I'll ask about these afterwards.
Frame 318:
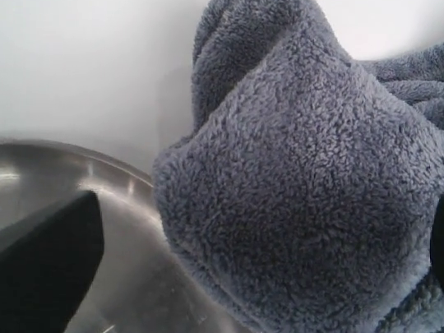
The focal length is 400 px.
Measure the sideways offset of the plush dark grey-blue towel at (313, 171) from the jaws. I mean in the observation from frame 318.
My estimate is 0.016 m to the right.
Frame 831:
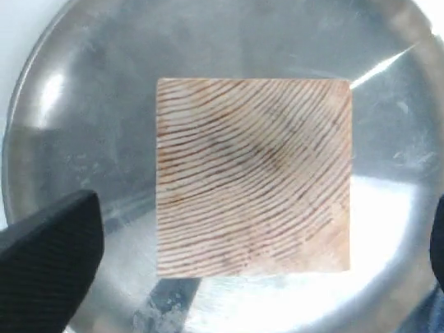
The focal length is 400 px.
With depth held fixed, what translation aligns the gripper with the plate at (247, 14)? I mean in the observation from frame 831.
Go 0.008 m to the left and 0.054 m up.
